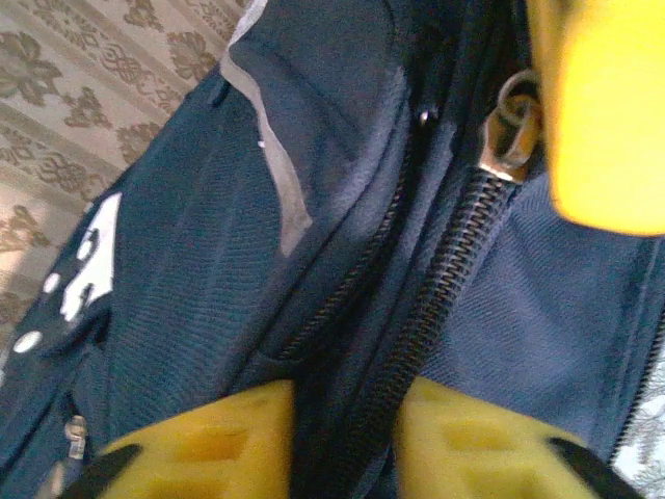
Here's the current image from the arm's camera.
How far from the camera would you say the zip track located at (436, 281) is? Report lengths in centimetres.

Approximately 8.0 cm.

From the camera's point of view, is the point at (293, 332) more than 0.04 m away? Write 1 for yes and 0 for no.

1

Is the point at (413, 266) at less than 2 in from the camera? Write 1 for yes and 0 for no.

0

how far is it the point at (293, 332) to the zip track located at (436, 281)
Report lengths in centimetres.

Best guess: 3.2 cm.

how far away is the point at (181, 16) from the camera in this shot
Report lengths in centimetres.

50.1 cm from the camera.

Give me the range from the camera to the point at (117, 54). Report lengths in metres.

It's roughly 0.447 m from the lens.

